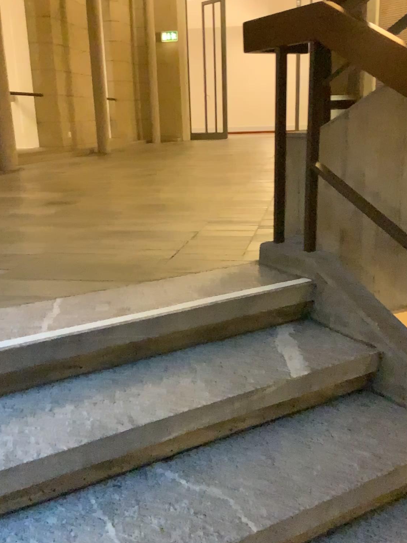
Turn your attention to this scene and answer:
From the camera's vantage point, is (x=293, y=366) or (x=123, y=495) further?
(x=293, y=366)

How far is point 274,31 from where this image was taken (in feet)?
6.90

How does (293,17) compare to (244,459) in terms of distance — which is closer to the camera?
(244,459)

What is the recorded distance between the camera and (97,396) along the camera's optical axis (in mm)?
1607

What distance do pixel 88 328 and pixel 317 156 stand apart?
1041 millimetres

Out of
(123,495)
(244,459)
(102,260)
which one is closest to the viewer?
(123,495)

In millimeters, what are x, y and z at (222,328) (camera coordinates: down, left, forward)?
(193, -64, 1964)

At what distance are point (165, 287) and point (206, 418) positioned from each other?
61 cm

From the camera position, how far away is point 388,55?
5.73 ft

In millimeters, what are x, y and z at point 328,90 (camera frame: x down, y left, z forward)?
(-633, -440, 2049)

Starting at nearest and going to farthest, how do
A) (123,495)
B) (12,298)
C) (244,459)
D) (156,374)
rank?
(123,495)
(244,459)
(156,374)
(12,298)

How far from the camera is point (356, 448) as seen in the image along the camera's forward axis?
159cm

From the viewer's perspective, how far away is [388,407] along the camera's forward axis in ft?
5.95

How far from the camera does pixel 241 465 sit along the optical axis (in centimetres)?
154

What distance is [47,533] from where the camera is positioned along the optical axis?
51.3 inches

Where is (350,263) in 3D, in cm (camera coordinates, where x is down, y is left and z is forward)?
(-3, -57, 225)

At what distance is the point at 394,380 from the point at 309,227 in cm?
67

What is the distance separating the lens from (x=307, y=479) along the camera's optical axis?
57.8 inches

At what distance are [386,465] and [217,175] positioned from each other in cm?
370

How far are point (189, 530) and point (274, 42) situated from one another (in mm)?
1655

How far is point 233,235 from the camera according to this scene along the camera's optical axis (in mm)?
2838

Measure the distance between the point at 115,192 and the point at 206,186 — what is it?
682 mm
